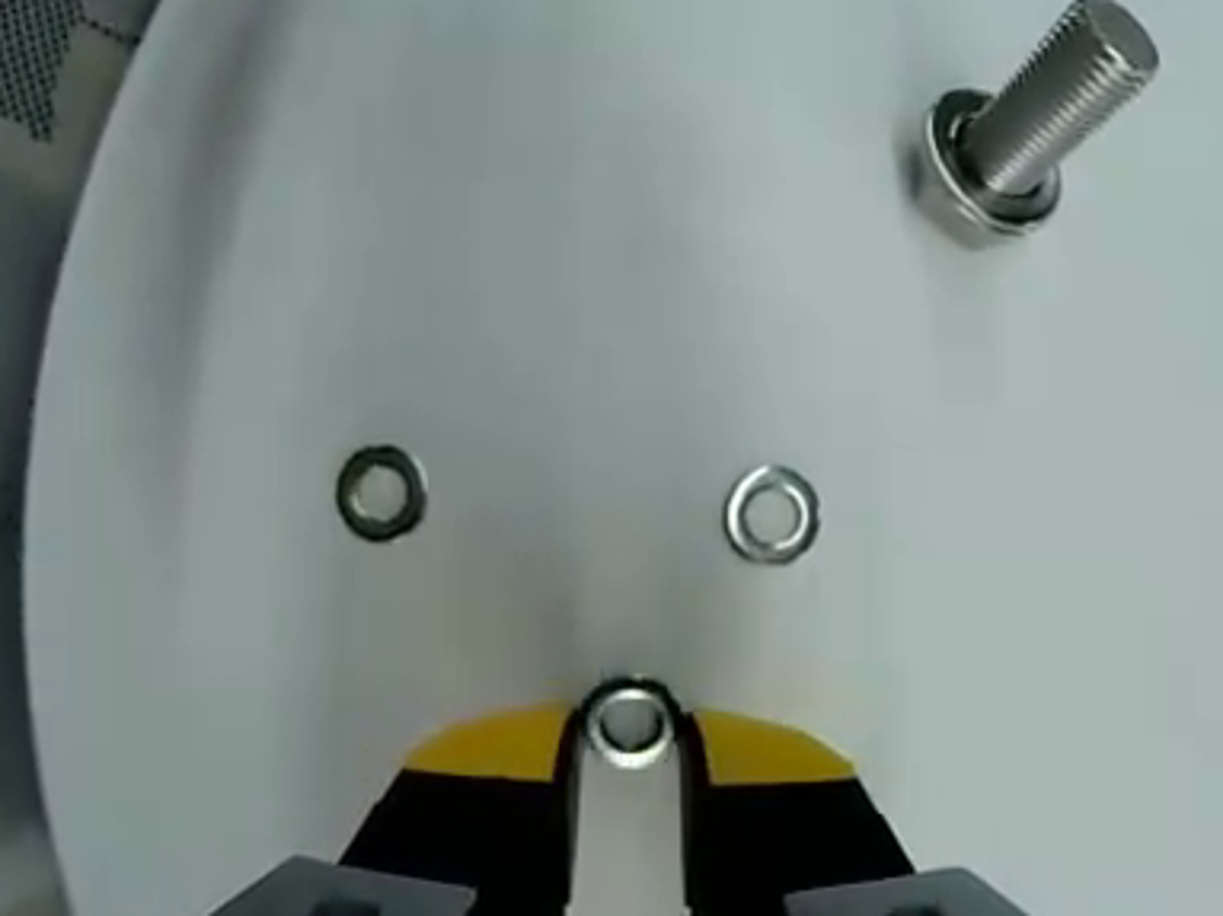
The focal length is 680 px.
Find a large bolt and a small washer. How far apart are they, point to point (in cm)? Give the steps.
Large bolt: pixel (994, 151), depth ≈ 11.7 cm
Small washer: pixel (764, 483), depth ≈ 13.2 cm
Difference in the image plane ≈ 8.5 cm
Depth difference = 13.2 − 11.7 = 1.5 cm
Straight-line distance = √(difference in the image plane² + depth difference²) = √(8.5² + 1.5²) = 8.6 cm
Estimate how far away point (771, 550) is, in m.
0.129
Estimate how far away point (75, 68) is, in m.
0.152
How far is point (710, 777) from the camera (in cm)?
8.5
